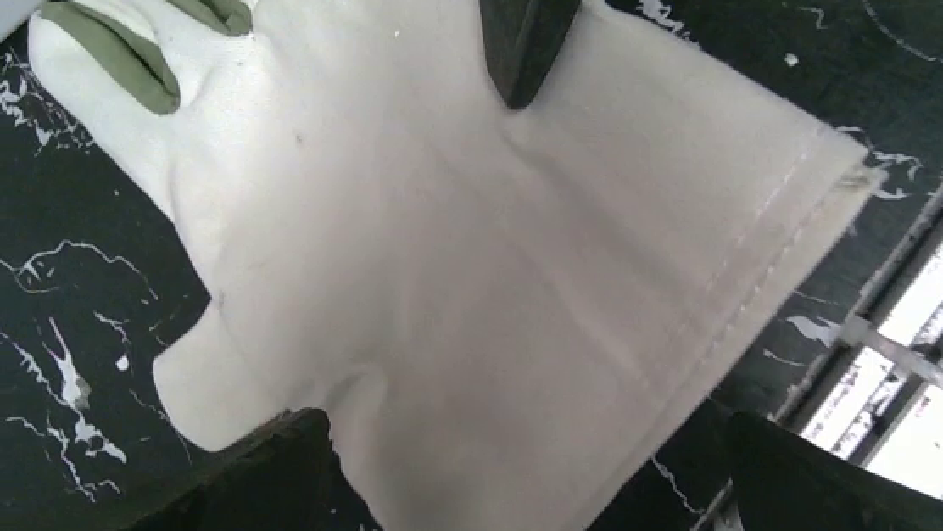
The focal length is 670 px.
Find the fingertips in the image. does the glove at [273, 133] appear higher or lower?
The glove at [273, 133] is higher in the image.
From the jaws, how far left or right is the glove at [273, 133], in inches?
3.0in left, roughly.
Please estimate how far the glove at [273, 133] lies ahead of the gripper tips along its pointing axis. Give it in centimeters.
Something like 9.0cm.
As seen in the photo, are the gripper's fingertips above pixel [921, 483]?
Yes.
